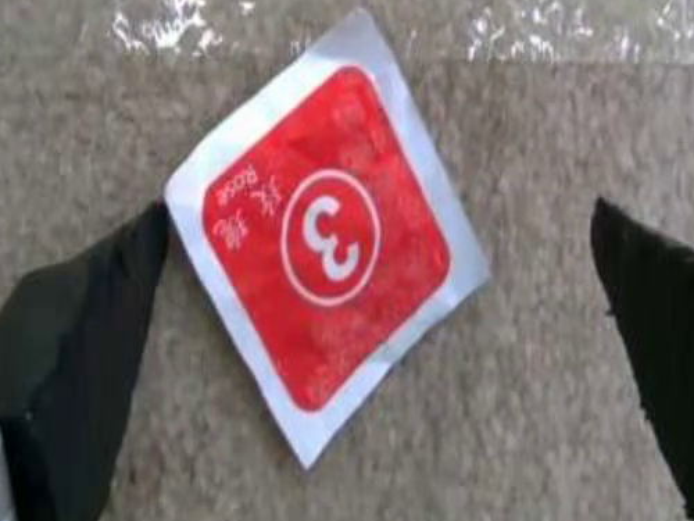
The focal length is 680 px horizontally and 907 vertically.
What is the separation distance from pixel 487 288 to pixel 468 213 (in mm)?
15

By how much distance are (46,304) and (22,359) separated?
0.011 m

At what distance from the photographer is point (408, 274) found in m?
0.156

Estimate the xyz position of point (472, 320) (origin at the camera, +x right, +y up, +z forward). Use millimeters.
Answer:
(30, -11, 165)

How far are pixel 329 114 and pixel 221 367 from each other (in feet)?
0.155

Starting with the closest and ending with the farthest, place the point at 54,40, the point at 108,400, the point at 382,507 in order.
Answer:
the point at 108,400 → the point at 54,40 → the point at 382,507

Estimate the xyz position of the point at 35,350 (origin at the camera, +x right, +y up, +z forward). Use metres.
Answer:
(-0.043, -0.009, 0.092)

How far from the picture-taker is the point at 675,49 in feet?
0.611

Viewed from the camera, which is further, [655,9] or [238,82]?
[655,9]

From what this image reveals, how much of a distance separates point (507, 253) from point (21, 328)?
0.372 ft

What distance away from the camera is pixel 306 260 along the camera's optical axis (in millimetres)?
147

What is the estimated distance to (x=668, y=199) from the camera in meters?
0.187

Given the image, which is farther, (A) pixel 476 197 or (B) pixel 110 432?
(A) pixel 476 197

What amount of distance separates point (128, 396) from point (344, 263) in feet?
0.172

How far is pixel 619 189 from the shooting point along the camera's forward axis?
0.592ft

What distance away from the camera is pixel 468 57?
16.3cm

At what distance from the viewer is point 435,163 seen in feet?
0.517

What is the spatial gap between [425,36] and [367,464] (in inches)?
2.97

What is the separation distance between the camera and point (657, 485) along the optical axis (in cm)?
18.7

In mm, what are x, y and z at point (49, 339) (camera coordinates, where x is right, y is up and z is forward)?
(-42, -8, 94)

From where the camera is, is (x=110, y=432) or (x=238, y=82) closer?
(x=110, y=432)

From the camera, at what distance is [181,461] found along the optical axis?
0.141m

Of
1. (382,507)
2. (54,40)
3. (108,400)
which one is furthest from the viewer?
(382,507)
